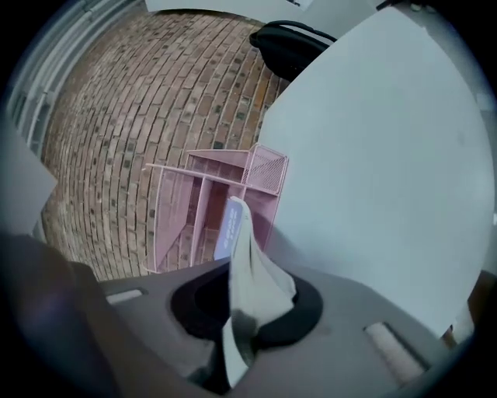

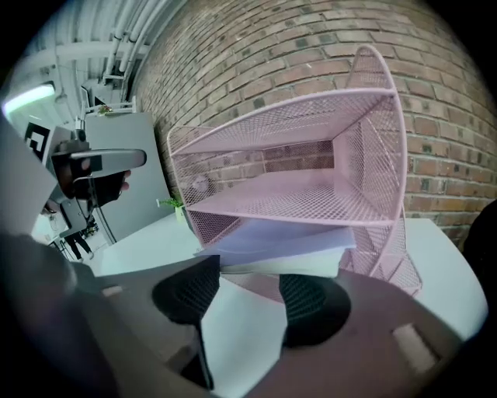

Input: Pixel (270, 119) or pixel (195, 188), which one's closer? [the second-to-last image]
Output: pixel (270, 119)
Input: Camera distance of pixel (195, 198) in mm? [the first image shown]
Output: around 493 mm
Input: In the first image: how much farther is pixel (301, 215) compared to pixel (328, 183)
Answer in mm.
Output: around 40 mm
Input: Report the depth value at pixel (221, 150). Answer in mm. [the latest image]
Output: around 213 mm
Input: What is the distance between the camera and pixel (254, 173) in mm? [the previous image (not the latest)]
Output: around 232 mm
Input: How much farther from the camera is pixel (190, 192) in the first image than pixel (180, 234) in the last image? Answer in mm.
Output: 79 mm
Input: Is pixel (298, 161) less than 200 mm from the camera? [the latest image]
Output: nope
